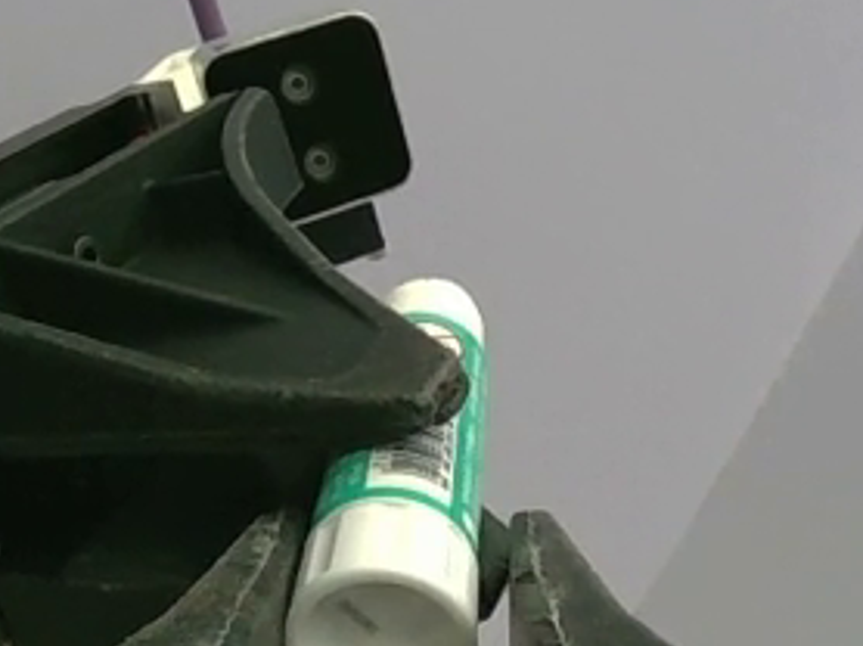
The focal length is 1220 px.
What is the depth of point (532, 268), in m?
0.749
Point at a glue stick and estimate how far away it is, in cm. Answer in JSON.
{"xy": [386, 604], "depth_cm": 12.2}
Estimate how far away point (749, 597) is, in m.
0.827
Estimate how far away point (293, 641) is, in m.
0.125
